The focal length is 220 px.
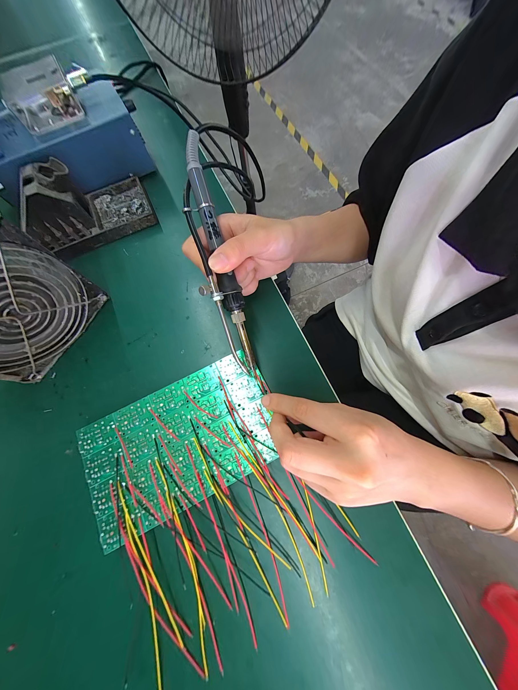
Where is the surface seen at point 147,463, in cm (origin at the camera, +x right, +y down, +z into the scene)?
(-9.7, 10.3, 19.3)

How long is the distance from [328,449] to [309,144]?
1.897m

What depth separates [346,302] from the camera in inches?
15.73

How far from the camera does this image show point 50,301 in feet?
0.677

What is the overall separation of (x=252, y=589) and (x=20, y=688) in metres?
0.289

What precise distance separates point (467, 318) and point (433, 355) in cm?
4.7

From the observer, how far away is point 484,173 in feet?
0.516

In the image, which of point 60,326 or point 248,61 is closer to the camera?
point 60,326

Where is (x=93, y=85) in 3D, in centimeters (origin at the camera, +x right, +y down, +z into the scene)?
(-19.1, -30.0, 25.5)

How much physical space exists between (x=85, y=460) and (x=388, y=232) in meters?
0.389

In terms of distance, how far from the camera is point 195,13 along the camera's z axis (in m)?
0.372

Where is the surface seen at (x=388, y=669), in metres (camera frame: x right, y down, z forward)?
(0.093, 0.233, 0.159)

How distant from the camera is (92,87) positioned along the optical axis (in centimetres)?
25.6

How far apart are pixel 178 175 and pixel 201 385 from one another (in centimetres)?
32.4

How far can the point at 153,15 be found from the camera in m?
0.326

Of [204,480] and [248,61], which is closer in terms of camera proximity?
[204,480]

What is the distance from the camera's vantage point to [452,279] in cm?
19.4

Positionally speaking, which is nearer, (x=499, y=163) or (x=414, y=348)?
(x=499, y=163)

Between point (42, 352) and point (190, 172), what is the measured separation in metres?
0.222

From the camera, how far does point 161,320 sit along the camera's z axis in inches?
9.80

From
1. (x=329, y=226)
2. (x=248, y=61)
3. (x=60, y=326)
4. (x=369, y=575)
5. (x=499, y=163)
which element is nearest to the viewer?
(x=499, y=163)

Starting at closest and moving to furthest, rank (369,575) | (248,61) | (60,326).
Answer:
(369,575)
(60,326)
(248,61)

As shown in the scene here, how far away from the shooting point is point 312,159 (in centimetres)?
137.3
